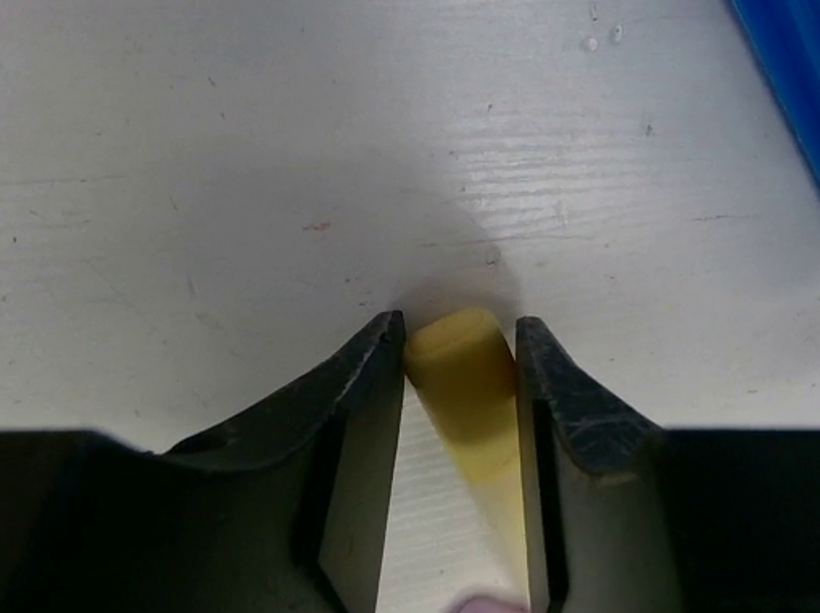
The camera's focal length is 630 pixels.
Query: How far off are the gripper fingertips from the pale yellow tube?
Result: 0.010 metres
